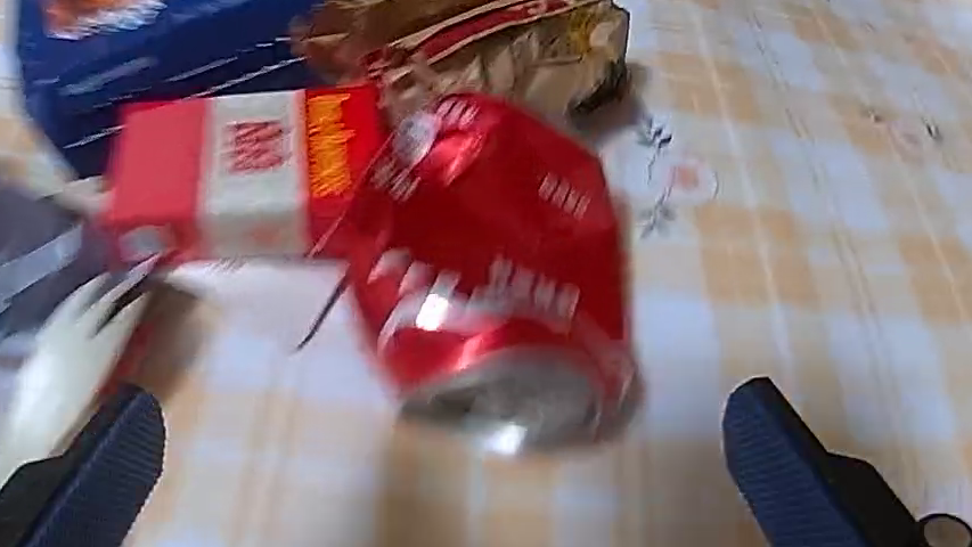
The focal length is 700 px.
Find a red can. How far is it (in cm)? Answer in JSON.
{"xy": [487, 274], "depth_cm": 17.0}
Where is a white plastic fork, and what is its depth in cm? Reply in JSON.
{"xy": [75, 351], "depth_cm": 17.0}
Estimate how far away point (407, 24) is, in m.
0.238
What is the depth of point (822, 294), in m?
0.244
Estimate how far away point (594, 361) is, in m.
0.165
